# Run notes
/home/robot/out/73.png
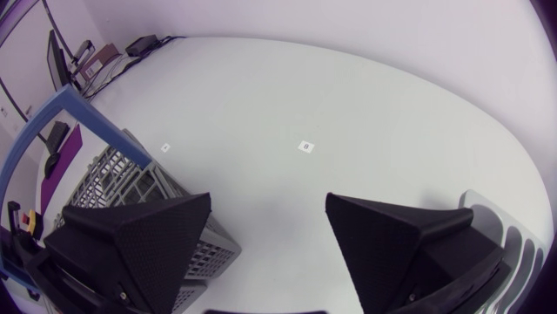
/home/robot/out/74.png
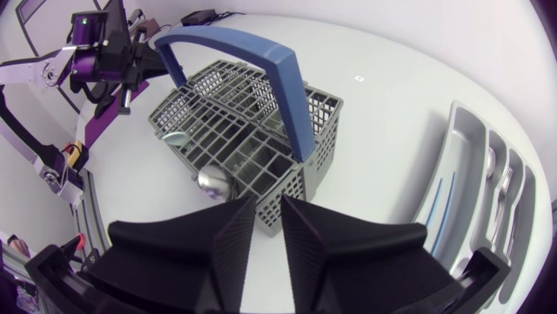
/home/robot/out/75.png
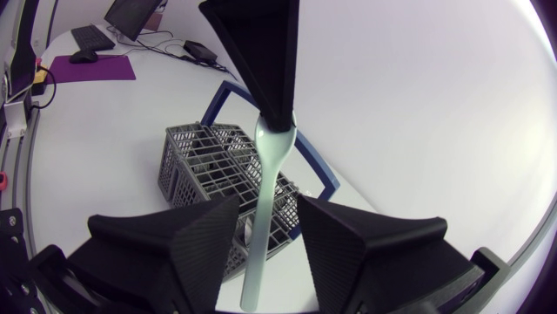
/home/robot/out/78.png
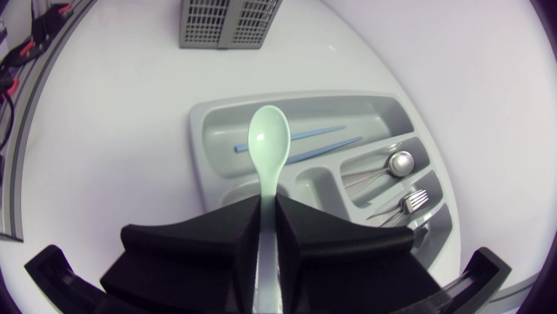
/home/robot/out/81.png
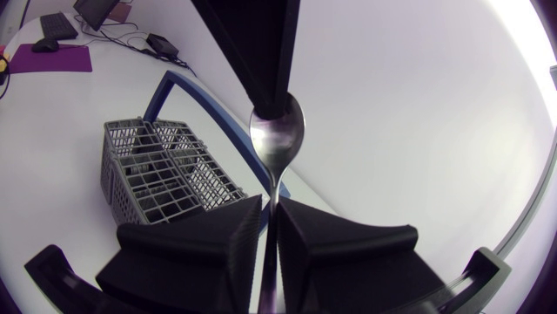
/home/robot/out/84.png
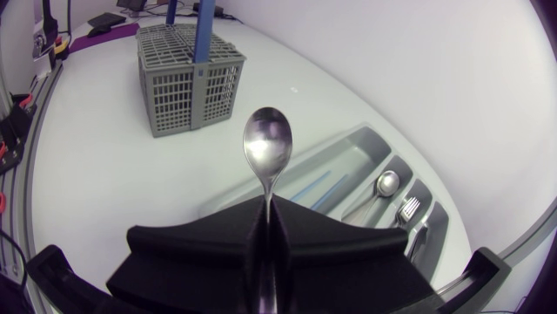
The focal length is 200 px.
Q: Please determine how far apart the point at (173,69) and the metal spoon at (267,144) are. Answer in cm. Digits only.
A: 18.1
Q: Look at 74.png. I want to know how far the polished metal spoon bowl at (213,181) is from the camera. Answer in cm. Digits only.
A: 14.4
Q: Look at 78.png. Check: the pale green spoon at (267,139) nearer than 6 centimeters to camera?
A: No.
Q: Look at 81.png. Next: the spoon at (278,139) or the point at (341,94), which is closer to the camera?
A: spoon at (278,139)
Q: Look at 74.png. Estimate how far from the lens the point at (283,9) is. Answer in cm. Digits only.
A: 66.1
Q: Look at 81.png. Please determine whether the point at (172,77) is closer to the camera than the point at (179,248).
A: No.
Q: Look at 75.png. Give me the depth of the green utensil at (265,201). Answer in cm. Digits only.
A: 12.9
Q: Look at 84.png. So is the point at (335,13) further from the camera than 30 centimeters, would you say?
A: Yes.
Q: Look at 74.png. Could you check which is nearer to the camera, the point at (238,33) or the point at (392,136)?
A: point at (238,33)
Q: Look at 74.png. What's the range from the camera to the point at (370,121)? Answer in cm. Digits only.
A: 31.0
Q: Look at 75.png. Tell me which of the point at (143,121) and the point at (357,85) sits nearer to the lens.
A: point at (143,121)
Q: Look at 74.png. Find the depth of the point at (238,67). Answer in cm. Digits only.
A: 26.4
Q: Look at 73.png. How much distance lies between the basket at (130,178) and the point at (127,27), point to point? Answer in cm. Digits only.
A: 143.8
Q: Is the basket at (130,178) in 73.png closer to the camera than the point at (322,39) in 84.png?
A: Yes.
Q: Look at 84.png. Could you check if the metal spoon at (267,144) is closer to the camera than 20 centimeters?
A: Yes.
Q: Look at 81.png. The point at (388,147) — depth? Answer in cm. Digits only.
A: 60.5
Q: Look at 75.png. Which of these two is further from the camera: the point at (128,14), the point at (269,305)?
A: point at (128,14)
